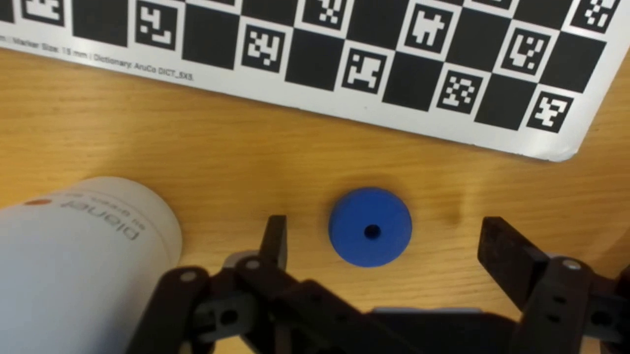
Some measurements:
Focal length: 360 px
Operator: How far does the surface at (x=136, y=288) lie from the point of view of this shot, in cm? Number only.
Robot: 11.4
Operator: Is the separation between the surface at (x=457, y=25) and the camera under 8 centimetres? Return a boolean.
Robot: false
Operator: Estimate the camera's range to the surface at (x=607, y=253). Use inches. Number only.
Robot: 7.2
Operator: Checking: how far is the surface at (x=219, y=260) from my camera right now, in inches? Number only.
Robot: 7.0
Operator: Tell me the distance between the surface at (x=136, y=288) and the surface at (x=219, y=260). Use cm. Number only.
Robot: 6.4
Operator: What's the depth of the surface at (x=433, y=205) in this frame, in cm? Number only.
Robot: 17.2
